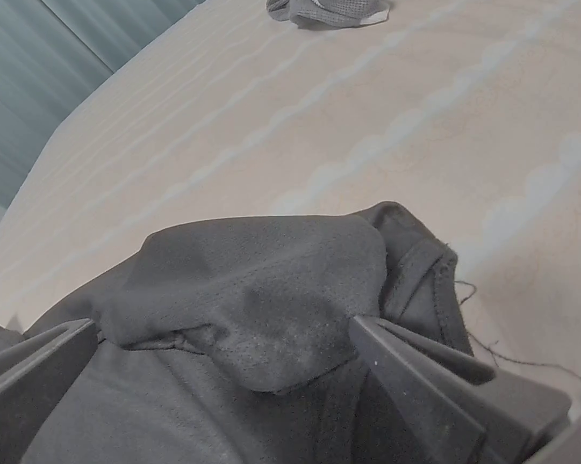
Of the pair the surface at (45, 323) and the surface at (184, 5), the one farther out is the surface at (184, 5).
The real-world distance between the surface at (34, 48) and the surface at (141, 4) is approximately 65 cm.
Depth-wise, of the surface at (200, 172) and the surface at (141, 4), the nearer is the surface at (200, 172).
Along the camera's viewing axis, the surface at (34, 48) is 83 cm out.
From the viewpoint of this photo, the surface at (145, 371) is 14 cm away.
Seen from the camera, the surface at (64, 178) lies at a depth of 41 cm.
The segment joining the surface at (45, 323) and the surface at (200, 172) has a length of 19 cm.
